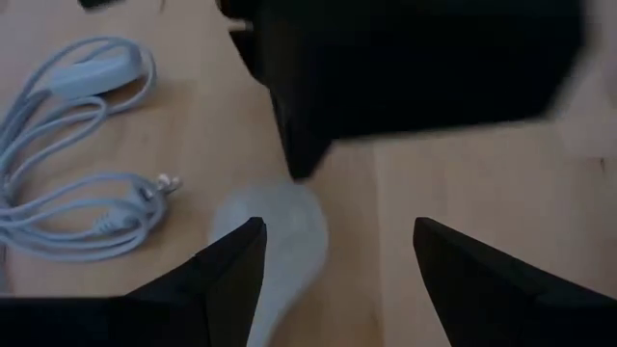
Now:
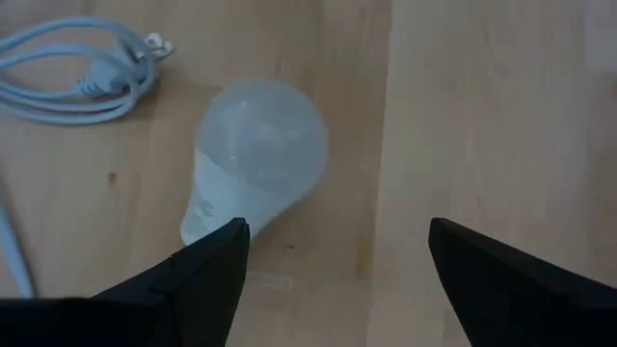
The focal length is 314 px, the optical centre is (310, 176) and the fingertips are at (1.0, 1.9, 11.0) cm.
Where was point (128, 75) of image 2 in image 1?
[140, 213]
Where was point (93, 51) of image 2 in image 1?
[111, 199]
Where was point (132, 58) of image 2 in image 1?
[144, 198]
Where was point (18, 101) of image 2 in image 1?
[48, 245]
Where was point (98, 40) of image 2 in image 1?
[115, 190]
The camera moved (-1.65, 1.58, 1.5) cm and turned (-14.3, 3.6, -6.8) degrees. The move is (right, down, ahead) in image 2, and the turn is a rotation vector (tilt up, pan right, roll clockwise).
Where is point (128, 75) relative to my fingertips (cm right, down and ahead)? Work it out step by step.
Same point in image 1: (140, 213)
Lens distortion: small
Without the rotation = (140, 213) rotated by (14.3, -3.6, 6.8) degrees = (113, 112)
Parallax in y = 112 - 75 = 37 px
Pixels from centre = 112 - 176 = -64 px
Depth = (focal length · move down - pixels from centre · move ahead) / parallax = (314 · 1.58 - (-64) · 1.5) / 37 = (496.12 - (-96)) / 37 = 592.12 / 37 = 16.0 cm
Right of the camera = (x - centre x) · depth / focal length = (128 - 310) · 16.0 / 314 = -9.3 cm
Down from the camera = (y - centre y) · depth / focal length = (75 - 176) · 16.0 / 314 = -5.1 cm
From the fingertips = (right, down, depth) - fingertips = (-9.3, -5.1, 16.0) - (1.0, 1.9, 11.0) = (-10.3, -7.0, 5.0) cm
Between the fingers? no
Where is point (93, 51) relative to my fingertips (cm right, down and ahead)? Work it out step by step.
Same point in image 1: (111, 199)
Lens distortion: small
Without the rotation = (111, 199) rotated by (14.3, -3.6, 6.8) degrees = (80, 93)
Parallax in y = 93 - 51 = 42 px
Pixels from centre = 93 - 176 = -83 px
Depth = (focal length · move down - pixels from centre · move ahead) / parallax = (314 · 1.58 - (-83) · 1.5) / 42 = (496.12 - (-124.5)) / 42 = 620.62 / 42 = 14.8 cm
Right of the camera ≈ -10.4 cm
Down from the camera ≈ -6.0 cm
From the fingertips = (right, down, depth) - fingertips = (-10.4, -6.0, 14.8) - (1.0, 1.9, 11.0) = (-11.4, -7.9, 3.8) cm
Between the fingers? no
